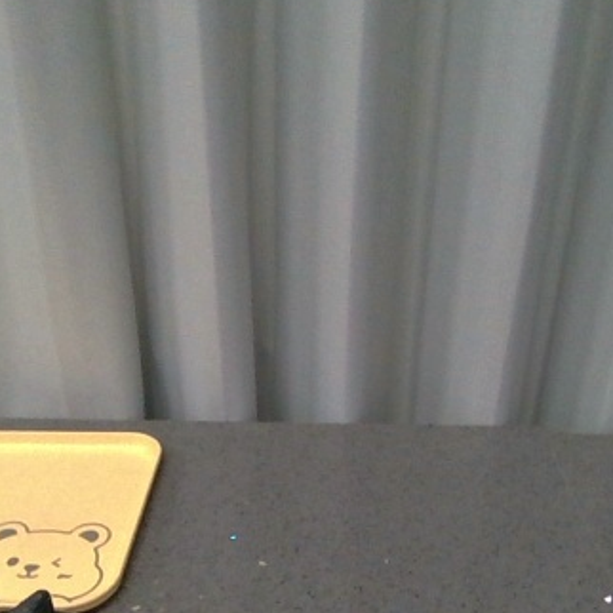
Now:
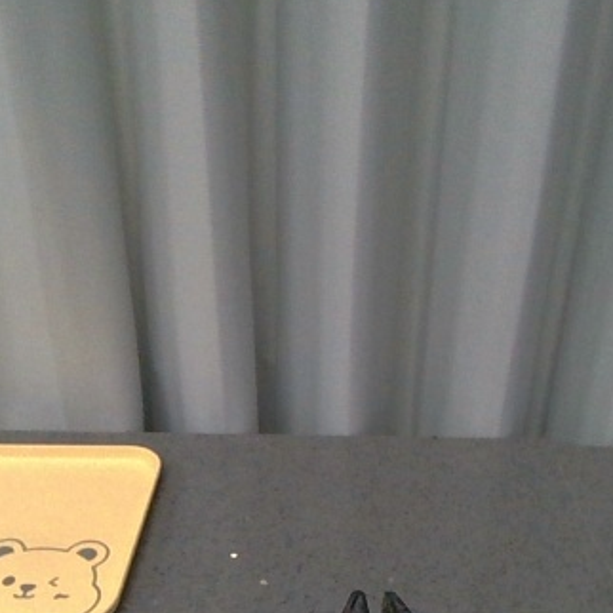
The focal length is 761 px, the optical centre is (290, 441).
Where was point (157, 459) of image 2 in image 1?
[157, 446]
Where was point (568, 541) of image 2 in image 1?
[560, 525]
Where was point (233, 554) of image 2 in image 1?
[232, 537]
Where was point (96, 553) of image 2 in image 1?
[98, 535]
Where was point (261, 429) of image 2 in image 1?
[260, 417]
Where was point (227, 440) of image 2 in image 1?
[226, 428]
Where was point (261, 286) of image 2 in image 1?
[260, 276]
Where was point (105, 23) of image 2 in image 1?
[108, 17]
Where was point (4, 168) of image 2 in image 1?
[8, 159]
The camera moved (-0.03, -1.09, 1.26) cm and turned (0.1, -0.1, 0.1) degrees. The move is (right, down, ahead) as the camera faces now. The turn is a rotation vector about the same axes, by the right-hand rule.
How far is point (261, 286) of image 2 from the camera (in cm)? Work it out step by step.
In image 1: (260, 276)
Lens distortion: small
With the camera's turn undone = (260, 276) rotated by (-0.1, 0.1, -0.1) degrees = (261, 277)
Parallax in y = 277 − 286 = -9 px, too small to triangulate
Estimated depth ≈ 69.5 cm
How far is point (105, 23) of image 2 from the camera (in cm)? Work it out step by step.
In image 1: (108, 17)
Lens distortion: small
With the camera's turn undone = (108, 17) rotated by (-0.1, 0.1, -0.1) degrees = (109, 19)
Parallax in x = 109 − 105 = 4 px, too small to triangulate
Estimated depth ≈ 57.4 cm
